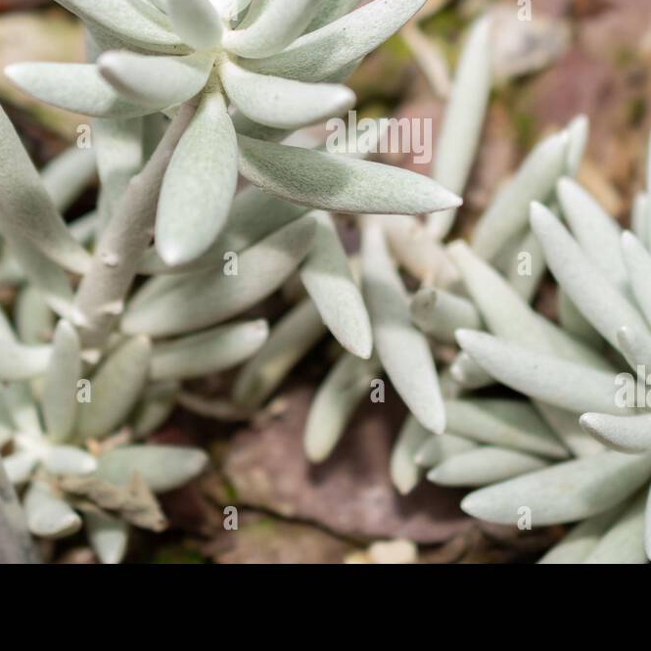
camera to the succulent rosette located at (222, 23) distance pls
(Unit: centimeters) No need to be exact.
29 centimeters, roughly.
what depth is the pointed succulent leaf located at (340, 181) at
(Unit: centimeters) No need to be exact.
The camera is 30 centimeters from the pointed succulent leaf located at (340, 181).
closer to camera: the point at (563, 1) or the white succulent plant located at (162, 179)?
That's the white succulent plant located at (162, 179).
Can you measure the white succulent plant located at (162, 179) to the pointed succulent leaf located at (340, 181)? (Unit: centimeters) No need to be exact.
Looks like 3 centimeters.
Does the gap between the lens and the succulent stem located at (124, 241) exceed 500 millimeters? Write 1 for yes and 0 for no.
0
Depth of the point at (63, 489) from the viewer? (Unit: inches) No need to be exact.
I'd estimate 14 inches.
